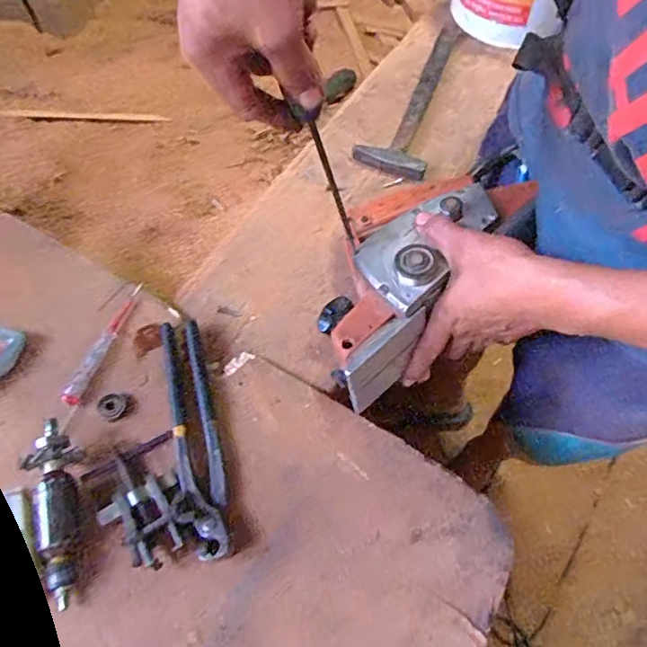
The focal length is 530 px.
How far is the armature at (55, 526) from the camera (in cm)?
42.1
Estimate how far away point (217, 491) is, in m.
0.458
